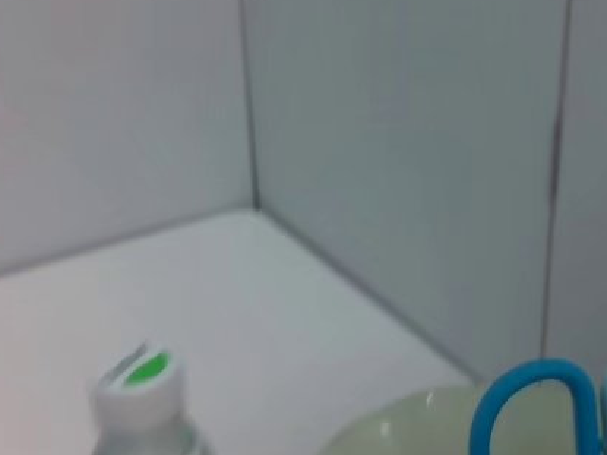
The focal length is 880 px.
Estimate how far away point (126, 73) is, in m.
0.75
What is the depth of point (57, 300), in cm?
71.2
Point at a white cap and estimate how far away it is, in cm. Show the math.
Position in the image: (136, 398)
Opposite edges: (100, 425), (180, 364)
Span in pixels = √((180 - 100)² + (425 - 364)²) = 101 px
True span ≈ 3.4 cm
Depth = focal length · true span / span in pixels = 880 · 3.4 / 101 = 29.6 cm
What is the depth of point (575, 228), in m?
0.49
